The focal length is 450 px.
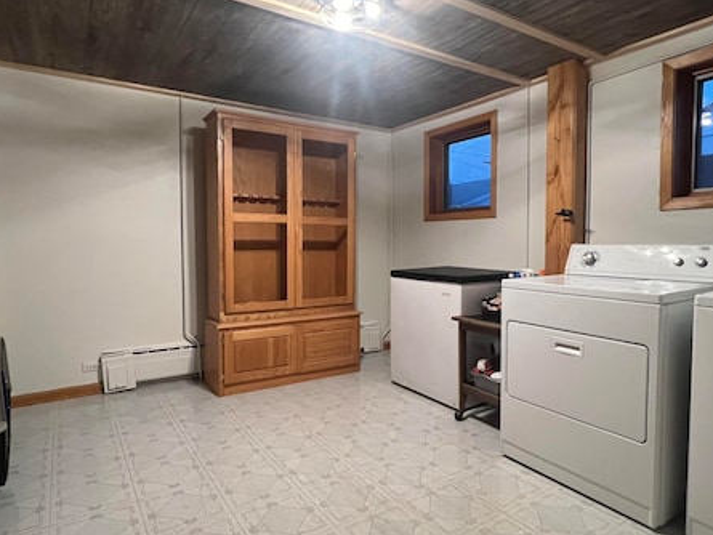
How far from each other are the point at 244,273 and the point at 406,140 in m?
2.04

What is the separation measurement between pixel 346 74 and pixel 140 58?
1.32 metres

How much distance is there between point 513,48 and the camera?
2.65m

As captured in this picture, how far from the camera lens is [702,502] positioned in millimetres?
1595

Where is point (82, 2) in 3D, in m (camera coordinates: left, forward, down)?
(1.31, 2.17, -1.27)

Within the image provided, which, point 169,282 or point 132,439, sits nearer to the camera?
point 132,439

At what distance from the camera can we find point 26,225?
10.0 feet

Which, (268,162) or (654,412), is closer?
(654,412)

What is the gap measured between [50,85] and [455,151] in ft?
10.3

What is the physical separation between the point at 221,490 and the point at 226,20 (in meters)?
2.30

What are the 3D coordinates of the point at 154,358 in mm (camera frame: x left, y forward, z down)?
(1530, 3430, 688)

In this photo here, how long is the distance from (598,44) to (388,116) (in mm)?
1902

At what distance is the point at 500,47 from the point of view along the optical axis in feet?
8.64

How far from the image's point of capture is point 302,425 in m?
2.71

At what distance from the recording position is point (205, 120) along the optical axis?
134 inches

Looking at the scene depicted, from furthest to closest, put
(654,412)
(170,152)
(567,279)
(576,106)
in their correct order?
(170,152)
(576,106)
(567,279)
(654,412)

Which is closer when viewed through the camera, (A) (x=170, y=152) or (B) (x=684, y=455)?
(B) (x=684, y=455)

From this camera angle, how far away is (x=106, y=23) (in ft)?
7.81

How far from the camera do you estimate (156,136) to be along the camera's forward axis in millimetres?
3425

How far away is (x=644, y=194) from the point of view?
2.52 meters

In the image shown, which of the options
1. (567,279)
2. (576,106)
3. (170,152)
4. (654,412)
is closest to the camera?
(654,412)

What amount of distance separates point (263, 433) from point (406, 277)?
1.46 metres

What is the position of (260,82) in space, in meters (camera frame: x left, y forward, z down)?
(0.69, 3.25, -1.34)
